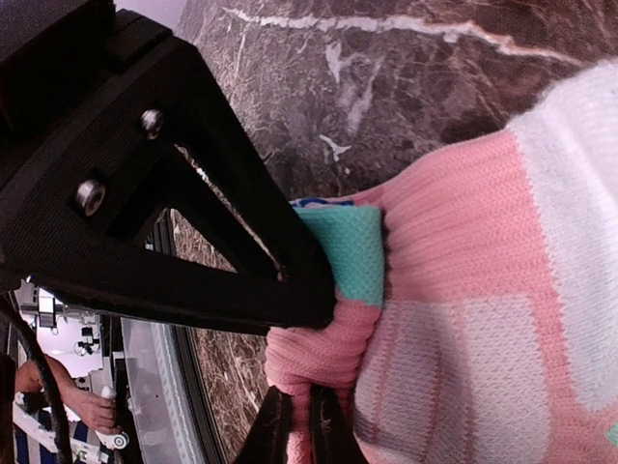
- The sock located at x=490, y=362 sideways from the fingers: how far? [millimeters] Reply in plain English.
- The horizontal offset in the image from the tool tip to the sock located at x=490, y=362 is 38 millimeters to the right.
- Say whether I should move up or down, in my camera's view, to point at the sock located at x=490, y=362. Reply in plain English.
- In the camera picture, the jaws need to travel toward the sock located at x=490, y=362 by going up.
